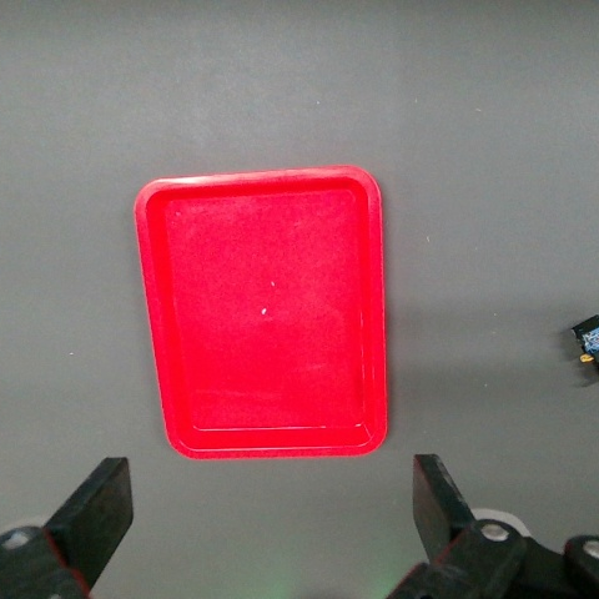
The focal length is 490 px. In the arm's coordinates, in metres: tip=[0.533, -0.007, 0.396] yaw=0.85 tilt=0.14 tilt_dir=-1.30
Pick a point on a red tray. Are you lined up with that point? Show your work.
Red tray: at (263, 265)
Spot straight below the gripper: (321, 288)
Gap right in the picture ≈ -0.066 m
Gap up in the picture ≈ 0.028 m
Picture right, in the arm's axes = (cos(yaw), sin(yaw)) = (cos(0.85), sin(0.85)) = (0.660, 0.751)
Picture up, in the arm's axes = (-sin(yaw), cos(yaw)) = (-0.751, 0.660)
Move = gap right · picture right + gap up · picture up = -0.066 · (0.660, 0.751) + 0.028 · (-0.751, 0.660) = (-0.065, -0.031) m
Target = tip + move = (0.533, -0.007) + (-0.065, -0.031) = (0.468, -0.038) m
Length of the move = √((-0.065)² + (-0.031)²) = 0.072 m
Lined up (within 0.02 m)? 0.072 ≥ 0.02, so no
